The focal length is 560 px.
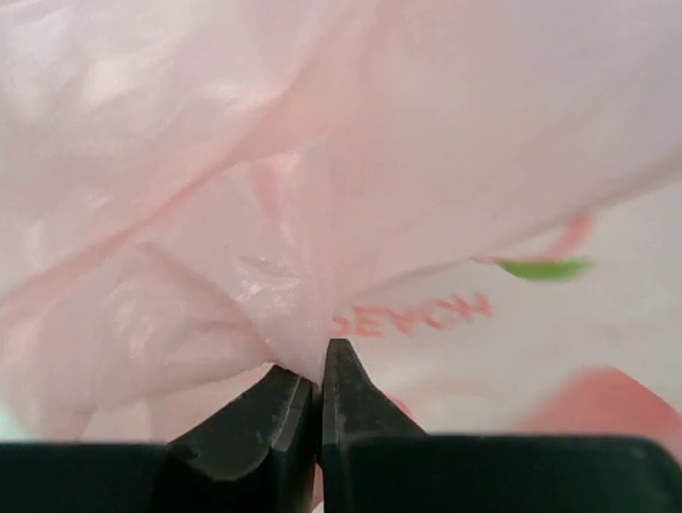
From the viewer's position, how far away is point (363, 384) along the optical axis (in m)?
0.105

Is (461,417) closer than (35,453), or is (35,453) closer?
(35,453)

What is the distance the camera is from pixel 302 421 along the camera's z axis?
94 millimetres

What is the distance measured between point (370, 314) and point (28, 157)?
180mm

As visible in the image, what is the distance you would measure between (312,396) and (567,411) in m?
0.190

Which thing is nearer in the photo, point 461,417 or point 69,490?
point 69,490

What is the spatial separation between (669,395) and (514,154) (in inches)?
5.64

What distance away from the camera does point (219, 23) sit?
26.6cm

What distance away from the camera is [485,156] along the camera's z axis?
0.870 feet

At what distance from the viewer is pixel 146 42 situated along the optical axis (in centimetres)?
26.9

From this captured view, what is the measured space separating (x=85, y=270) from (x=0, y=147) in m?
0.071

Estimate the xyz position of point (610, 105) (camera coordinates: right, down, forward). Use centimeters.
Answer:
(13.3, -7.4, 27.2)

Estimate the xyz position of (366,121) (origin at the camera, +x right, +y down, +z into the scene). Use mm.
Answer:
(13, -63, 266)

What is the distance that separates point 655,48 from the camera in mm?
275

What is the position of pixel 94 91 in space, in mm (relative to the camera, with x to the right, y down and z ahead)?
(-116, -78, 266)

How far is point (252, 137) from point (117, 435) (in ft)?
0.486

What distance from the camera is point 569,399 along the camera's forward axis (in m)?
0.260

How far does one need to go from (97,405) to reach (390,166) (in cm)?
17.5

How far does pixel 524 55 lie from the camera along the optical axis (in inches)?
10.55

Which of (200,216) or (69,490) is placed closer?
(69,490)

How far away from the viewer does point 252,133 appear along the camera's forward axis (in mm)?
260
